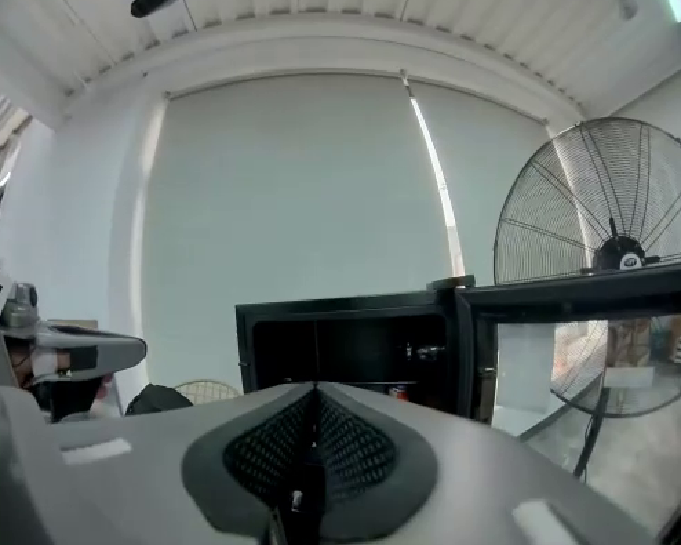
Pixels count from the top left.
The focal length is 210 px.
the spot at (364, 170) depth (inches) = 41.9
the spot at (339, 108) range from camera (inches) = 43.9
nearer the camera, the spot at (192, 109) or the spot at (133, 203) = spot at (133, 203)
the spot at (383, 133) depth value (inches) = 43.6
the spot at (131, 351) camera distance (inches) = 5.1
